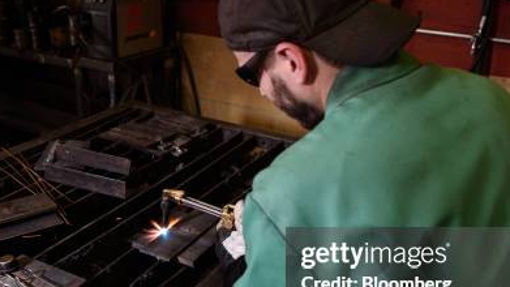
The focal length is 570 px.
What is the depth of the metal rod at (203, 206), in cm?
152.1
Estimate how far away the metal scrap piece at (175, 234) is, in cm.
145.7
